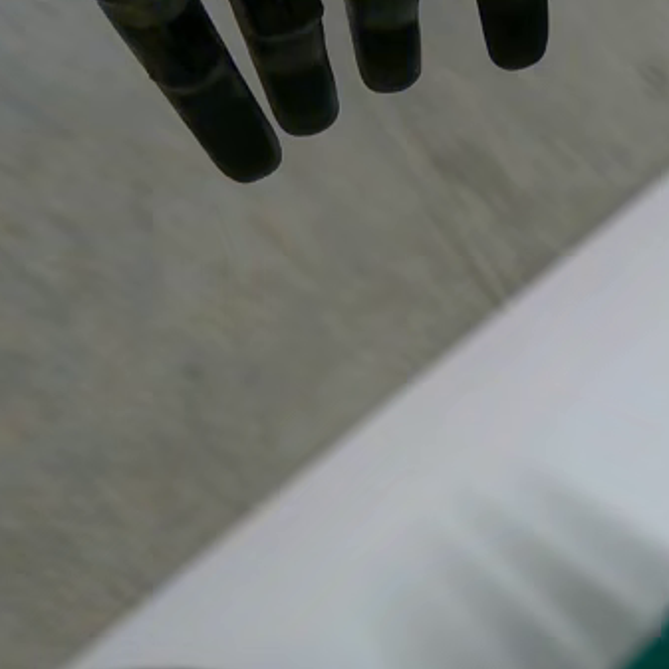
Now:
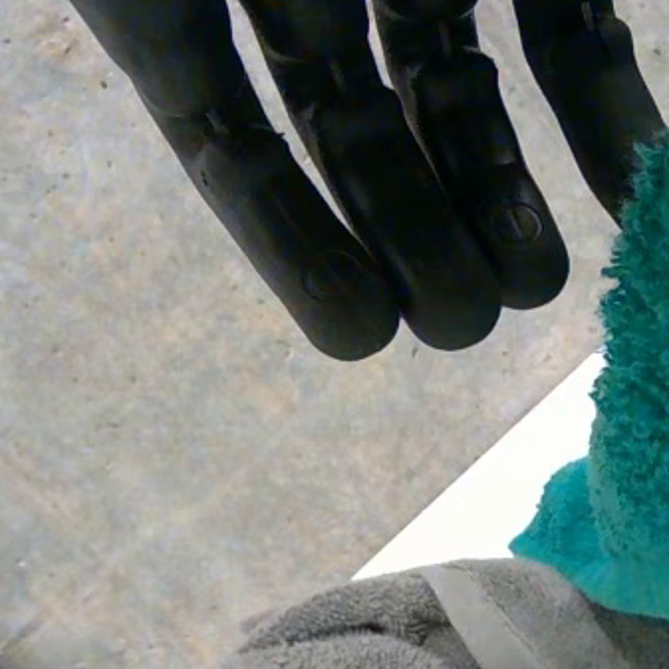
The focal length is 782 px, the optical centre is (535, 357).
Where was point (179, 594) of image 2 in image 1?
out of view
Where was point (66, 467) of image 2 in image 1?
out of view
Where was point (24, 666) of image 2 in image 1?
out of view
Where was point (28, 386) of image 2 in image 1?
out of view
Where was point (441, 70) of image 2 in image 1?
moved
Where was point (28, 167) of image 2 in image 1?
out of view
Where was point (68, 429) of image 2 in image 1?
out of view
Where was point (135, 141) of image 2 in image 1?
out of view
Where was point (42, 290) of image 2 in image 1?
out of view
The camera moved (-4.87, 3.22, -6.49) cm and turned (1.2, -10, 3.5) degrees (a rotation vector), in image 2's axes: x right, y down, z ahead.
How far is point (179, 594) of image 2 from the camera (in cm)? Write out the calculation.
In image 1: out of view, so can't triangulate
Depth by eye ≈ 57.1 cm
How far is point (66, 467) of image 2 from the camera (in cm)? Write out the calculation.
In image 1: out of view, so can't triangulate
Depth by eye ≈ 53.5 cm
